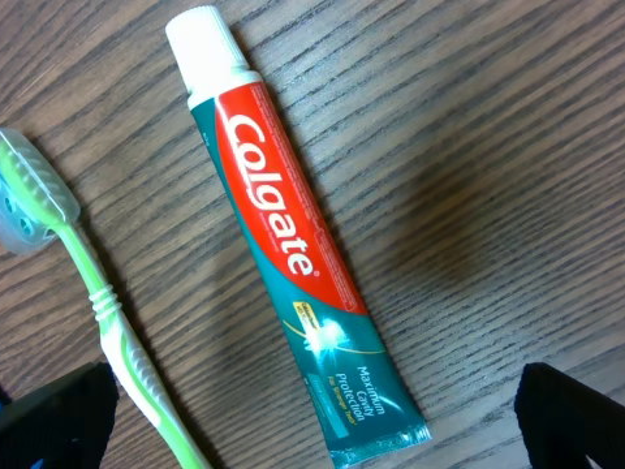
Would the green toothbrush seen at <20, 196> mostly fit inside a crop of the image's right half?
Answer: no
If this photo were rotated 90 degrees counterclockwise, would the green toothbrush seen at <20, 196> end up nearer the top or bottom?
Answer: bottom
